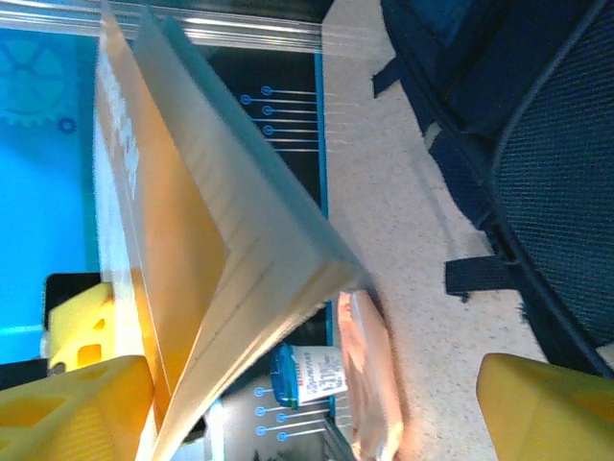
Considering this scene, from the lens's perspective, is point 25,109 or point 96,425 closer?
point 96,425

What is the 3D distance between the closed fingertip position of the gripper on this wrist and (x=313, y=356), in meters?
0.48

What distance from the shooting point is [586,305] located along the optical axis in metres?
0.14

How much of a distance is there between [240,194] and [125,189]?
82 mm

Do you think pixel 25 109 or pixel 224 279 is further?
pixel 25 109

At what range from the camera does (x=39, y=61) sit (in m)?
0.59

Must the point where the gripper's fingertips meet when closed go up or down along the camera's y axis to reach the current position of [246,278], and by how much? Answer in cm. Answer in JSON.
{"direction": "up", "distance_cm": 2.7}

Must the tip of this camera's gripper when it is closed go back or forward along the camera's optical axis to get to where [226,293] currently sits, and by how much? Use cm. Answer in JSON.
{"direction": "back", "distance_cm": 2.0}

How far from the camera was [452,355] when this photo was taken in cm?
33.0

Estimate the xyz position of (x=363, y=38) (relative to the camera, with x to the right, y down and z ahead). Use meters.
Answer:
(0.071, -0.255, 0.487)

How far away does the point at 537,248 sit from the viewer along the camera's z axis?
162mm

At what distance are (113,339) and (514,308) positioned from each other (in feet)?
0.82

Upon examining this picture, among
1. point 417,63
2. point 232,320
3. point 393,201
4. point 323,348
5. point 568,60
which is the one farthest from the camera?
point 323,348

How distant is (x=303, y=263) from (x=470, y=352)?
11.83 inches

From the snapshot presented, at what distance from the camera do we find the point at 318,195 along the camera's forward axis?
70.9cm

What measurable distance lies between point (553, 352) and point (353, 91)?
43.0 centimetres

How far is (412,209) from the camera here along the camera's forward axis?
387 millimetres

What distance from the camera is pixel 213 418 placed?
66.7 centimetres

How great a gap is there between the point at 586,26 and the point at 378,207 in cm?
33.0

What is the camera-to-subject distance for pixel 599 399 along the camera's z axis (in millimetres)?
69

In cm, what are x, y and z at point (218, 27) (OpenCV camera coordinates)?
(-15.5, -35.6, 64.2)

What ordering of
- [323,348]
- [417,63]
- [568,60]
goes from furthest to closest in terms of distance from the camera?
[323,348], [417,63], [568,60]

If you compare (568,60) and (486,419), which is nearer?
(486,419)

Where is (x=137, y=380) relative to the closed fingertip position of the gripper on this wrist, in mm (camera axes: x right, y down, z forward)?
(-41, 0, -6)

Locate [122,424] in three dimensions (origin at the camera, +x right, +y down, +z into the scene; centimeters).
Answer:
(-4.0, 4.1, 8.0)

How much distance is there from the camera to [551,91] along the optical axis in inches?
6.01

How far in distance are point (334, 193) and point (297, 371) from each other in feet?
0.93
